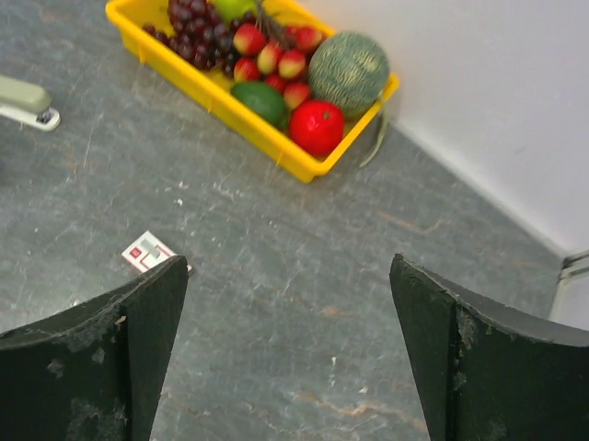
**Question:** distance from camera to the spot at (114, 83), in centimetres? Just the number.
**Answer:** 49.9

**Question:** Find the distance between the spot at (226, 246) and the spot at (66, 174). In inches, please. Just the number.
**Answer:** 8.3

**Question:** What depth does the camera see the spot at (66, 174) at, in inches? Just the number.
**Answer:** 16.8

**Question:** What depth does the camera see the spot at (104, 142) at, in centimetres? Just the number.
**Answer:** 45.7

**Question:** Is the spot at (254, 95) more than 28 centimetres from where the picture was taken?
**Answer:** Yep

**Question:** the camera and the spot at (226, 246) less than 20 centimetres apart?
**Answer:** Nope

